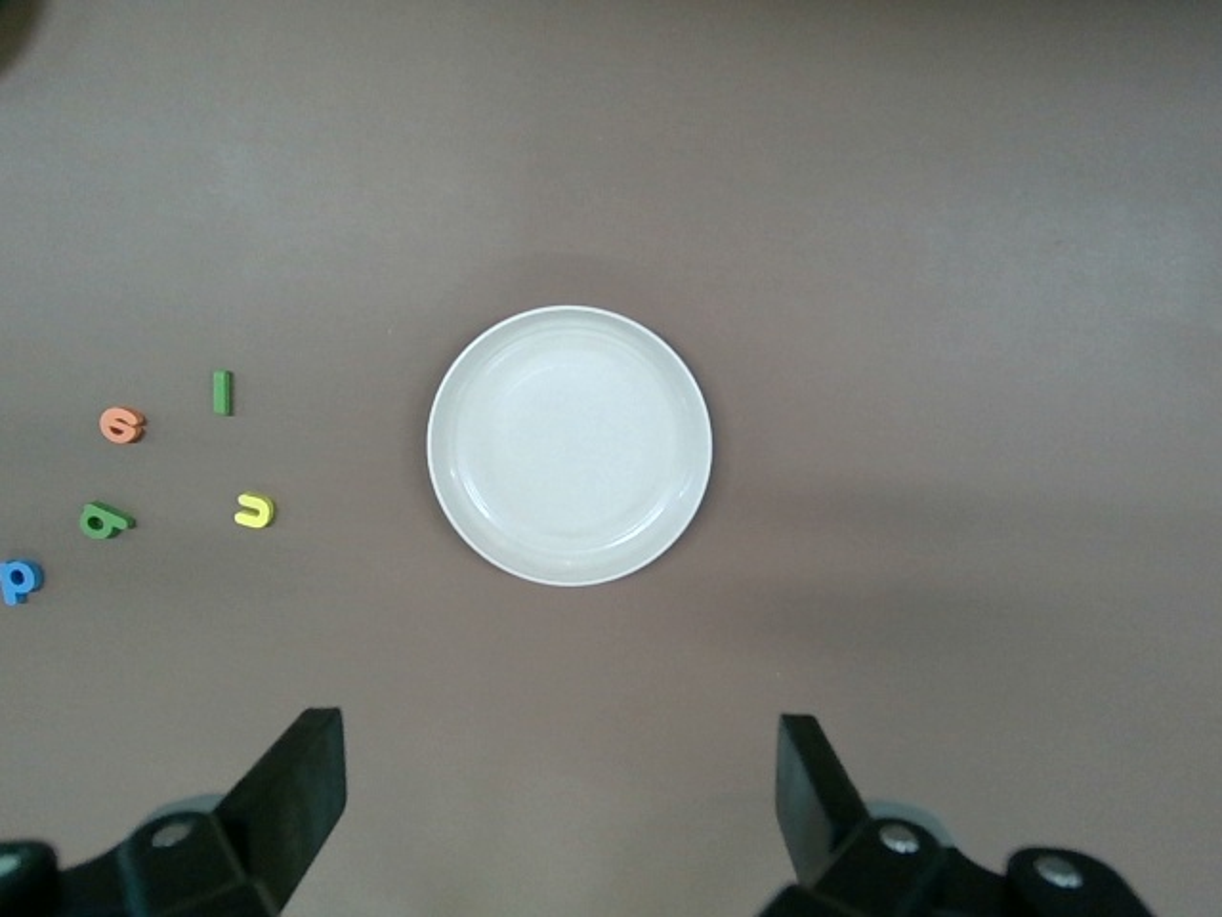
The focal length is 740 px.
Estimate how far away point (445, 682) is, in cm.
57.4
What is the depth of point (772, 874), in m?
0.61
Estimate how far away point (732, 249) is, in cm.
51.6
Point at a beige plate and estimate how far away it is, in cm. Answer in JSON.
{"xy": [571, 442], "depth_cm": 53.5}
